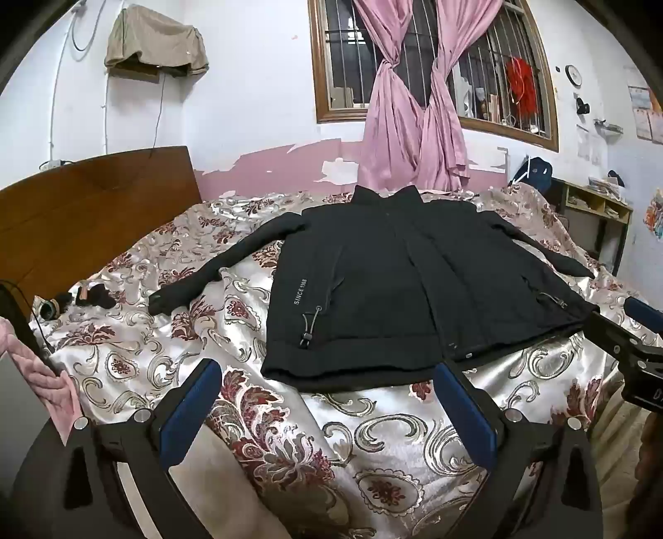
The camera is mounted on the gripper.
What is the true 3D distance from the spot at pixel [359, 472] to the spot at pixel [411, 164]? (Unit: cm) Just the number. 150.1
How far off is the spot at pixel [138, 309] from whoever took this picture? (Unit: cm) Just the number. 52.3
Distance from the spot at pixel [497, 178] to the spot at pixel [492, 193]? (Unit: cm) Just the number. 23.2
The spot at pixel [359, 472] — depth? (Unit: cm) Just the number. 18.8
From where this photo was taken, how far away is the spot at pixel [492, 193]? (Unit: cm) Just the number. 119.9
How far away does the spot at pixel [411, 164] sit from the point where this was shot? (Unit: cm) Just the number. 130.2
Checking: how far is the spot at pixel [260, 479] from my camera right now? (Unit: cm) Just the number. 17.3
